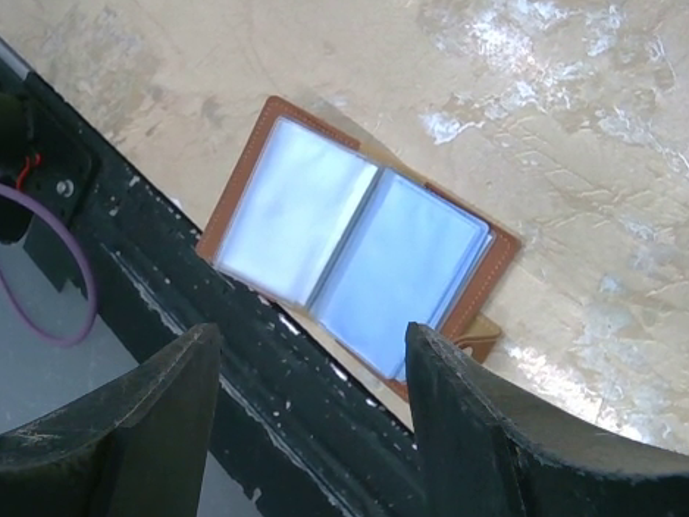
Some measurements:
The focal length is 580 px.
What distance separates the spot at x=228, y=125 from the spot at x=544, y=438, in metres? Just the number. 0.330
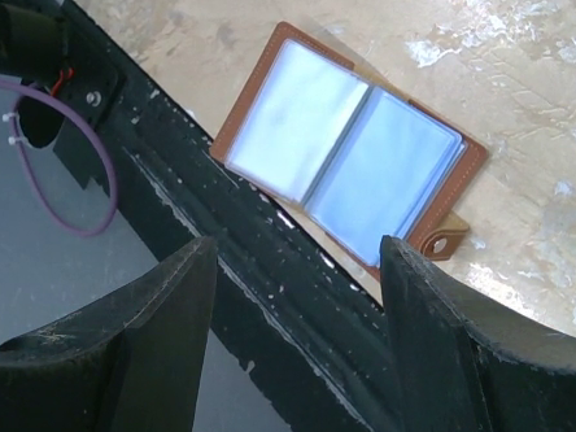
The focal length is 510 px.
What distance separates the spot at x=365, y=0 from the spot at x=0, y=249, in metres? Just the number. 0.478
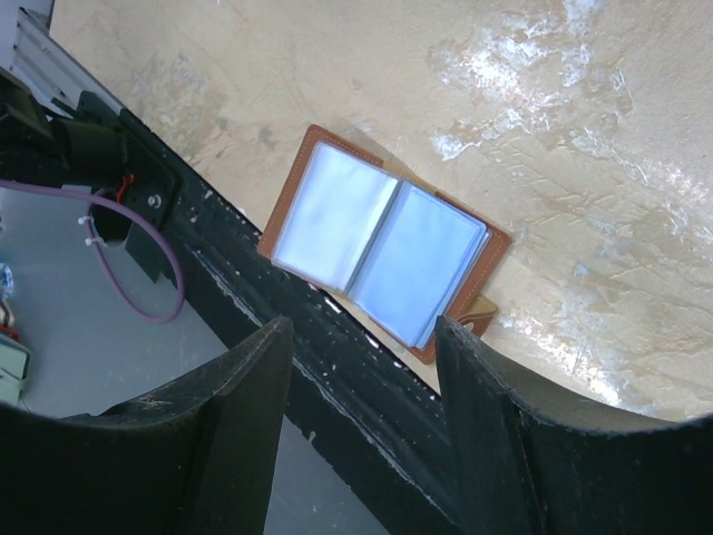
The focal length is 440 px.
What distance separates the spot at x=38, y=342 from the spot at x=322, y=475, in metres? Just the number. 0.514
